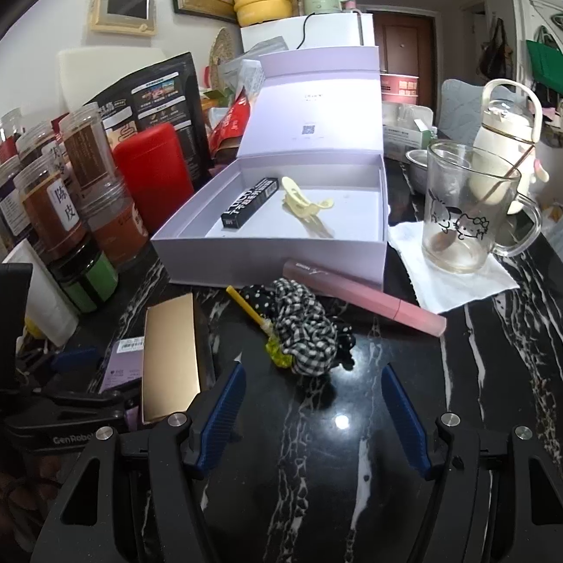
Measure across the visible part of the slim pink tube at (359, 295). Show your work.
Real size ≈ 13.0 cm
Edges: (283, 266), (445, 328)
Apparent size = √((445 - 283)² + (328 - 266)²) = 173 px
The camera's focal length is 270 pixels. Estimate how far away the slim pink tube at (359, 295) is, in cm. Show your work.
Distance from the camera = focal length · real size / apparent size = 270 · 13.0 / 173 = 20.3 cm
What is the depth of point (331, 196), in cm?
34.9
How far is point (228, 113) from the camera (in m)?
0.410
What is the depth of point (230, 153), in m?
0.398
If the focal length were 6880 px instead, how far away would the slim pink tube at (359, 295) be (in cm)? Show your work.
Distance from the camera = focal length · real size / apparent size = 6880 · 13.0 / 173 = 517.0 cm
